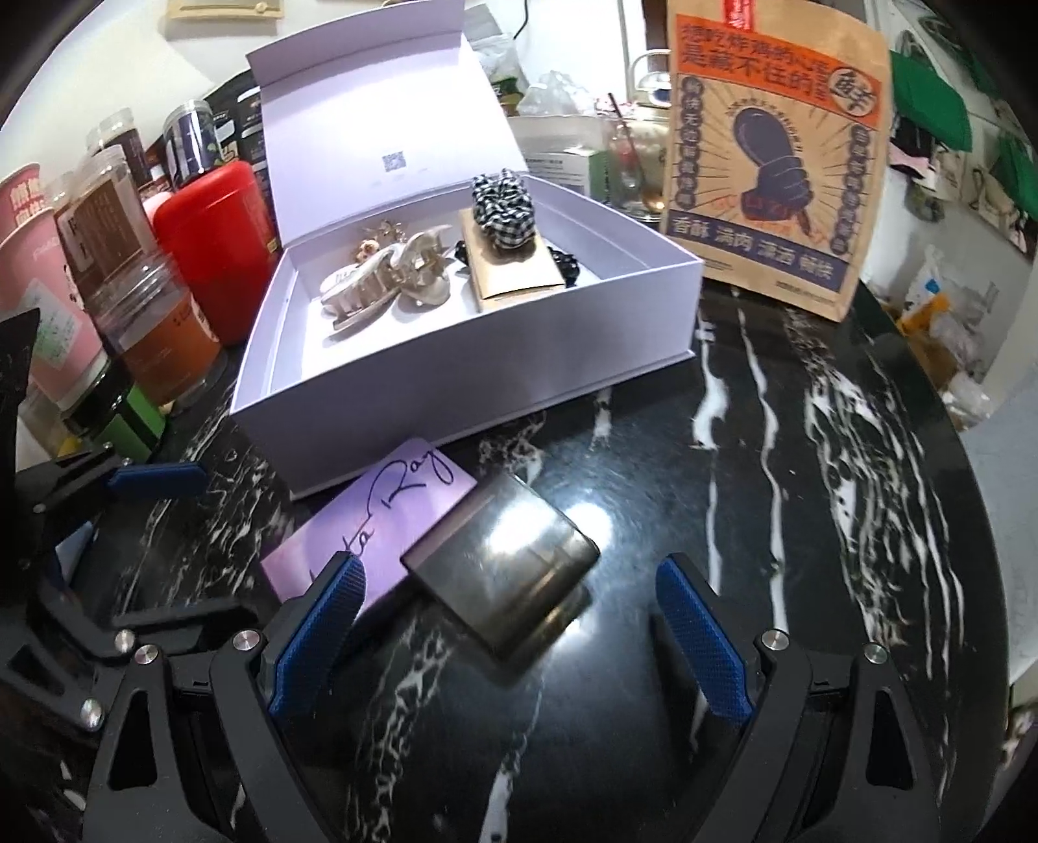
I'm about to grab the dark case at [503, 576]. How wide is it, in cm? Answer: The dark case at [503, 576]: about 4.1 cm.
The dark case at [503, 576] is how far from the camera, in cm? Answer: I'd say 10.3 cm.
